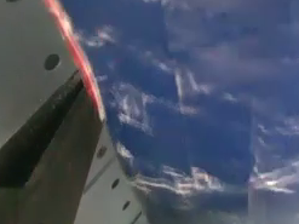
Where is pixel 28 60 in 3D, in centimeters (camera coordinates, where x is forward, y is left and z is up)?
(12.1, 3.3, 1.5)

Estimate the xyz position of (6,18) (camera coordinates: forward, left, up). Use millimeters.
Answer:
(110, 35, 24)

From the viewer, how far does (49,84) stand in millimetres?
131

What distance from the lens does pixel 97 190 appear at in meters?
0.17

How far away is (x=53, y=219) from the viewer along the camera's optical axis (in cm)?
9.4

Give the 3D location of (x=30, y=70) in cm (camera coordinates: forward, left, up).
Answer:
(12.4, 3.3, 1.2)

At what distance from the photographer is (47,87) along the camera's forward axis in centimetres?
13.1

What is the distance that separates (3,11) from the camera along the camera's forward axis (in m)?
0.11

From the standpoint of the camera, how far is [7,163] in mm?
91

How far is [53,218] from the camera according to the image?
94 millimetres

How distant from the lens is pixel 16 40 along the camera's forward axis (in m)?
0.12

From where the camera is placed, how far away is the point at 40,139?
9.7cm
